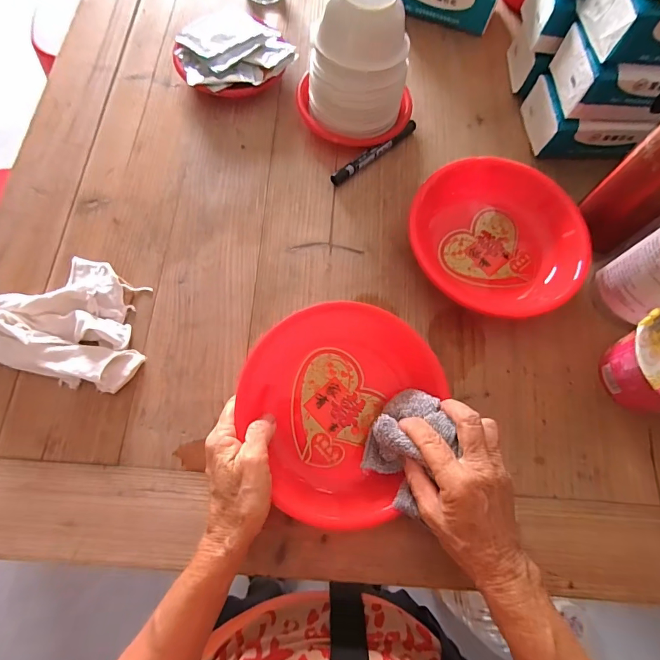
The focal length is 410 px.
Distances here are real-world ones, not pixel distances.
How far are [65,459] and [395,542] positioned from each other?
315 mm

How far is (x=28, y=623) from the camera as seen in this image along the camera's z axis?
100.2cm

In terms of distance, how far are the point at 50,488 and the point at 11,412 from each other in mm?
86

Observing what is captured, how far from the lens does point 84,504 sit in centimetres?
36.9

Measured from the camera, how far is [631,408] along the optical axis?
41.3 cm

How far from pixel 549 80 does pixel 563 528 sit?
501 millimetres

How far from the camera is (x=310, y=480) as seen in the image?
368mm

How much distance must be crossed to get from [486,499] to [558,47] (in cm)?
51.1

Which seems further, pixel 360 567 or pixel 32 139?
pixel 32 139

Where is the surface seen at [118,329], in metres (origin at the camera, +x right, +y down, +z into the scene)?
(-0.213, -0.001, 0.410)

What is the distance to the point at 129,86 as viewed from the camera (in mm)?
528

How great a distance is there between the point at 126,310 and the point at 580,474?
1.588 ft

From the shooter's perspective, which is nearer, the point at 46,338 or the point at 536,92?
the point at 46,338

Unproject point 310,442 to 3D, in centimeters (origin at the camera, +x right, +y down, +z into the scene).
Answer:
(-1.9, 10.4, 37.7)

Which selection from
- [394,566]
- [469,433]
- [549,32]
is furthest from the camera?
[549,32]

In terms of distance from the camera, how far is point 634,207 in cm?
41.9

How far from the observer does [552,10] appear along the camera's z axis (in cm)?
46.3

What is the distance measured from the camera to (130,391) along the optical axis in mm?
402

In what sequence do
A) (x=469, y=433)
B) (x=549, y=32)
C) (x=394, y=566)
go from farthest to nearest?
(x=549, y=32)
(x=394, y=566)
(x=469, y=433)

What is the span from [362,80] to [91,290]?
37.0 centimetres

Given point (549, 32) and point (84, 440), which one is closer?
point (84, 440)

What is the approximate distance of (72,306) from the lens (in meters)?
0.399

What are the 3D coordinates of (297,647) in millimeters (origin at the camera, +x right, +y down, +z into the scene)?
(-26, 262, 335)
